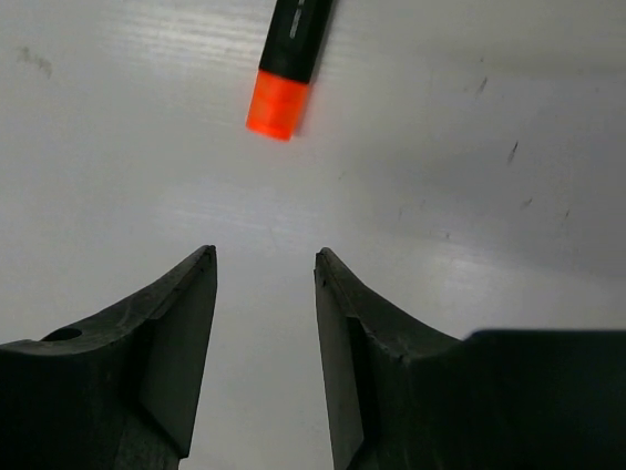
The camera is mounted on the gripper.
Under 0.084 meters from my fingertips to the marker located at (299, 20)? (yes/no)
No

